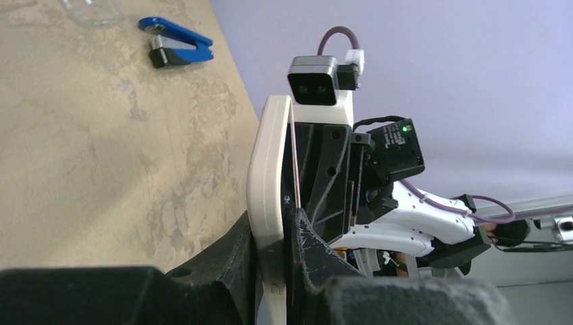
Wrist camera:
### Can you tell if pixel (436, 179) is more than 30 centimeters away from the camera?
yep

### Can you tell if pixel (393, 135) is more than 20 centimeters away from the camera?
yep

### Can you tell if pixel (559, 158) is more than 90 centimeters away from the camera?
nope

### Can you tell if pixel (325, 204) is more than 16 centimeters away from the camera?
yep

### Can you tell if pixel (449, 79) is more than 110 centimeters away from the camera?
nope

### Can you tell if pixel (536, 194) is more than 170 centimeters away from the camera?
nope

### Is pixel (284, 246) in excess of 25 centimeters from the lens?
nope

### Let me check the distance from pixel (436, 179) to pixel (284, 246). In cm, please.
Looks like 72.3 centimeters.

